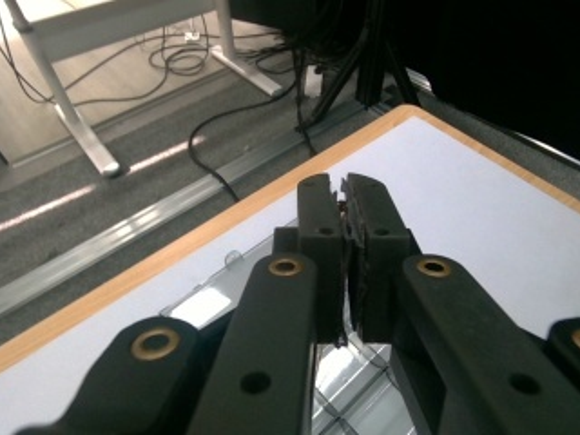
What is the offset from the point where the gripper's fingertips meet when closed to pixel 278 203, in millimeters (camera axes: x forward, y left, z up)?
(380, 25, 12)

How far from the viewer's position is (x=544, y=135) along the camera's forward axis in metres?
1.327

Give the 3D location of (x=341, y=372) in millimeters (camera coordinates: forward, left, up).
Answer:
(349, -46, -138)

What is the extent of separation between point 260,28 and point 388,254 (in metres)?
2.328

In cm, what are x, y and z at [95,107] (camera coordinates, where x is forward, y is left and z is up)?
(170.6, 82.3, 46.5)

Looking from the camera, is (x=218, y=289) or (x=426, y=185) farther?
(x=426, y=185)

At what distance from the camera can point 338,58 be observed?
1793mm

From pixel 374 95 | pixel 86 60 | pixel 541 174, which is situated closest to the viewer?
pixel 541 174

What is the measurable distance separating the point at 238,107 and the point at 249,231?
1.341m

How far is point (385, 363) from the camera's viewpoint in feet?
1.152

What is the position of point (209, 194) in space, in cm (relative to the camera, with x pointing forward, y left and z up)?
(137.6, 27.6, 7.8)

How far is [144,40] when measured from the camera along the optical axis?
2.076 metres

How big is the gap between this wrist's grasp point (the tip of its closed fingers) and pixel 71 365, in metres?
0.357

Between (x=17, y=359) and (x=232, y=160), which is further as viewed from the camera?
(x=232, y=160)

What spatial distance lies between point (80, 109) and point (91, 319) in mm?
1579

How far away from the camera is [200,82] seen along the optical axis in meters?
1.824

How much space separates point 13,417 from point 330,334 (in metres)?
0.371

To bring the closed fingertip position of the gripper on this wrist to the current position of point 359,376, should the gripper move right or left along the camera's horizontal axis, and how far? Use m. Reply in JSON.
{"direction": "right", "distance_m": 0.051}

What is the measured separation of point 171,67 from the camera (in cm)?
190.6

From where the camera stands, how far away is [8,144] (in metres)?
1.555

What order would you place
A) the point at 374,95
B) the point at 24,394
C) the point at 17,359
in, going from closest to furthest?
the point at 24,394 < the point at 17,359 < the point at 374,95

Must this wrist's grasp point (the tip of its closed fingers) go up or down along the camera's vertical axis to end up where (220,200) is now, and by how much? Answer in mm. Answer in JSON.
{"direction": "up", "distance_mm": 54}

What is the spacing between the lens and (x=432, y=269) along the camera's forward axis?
0.077m

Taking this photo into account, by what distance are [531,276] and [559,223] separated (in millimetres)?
93

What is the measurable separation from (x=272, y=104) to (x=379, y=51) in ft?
1.651

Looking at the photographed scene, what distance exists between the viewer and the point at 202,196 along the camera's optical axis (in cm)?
137.2
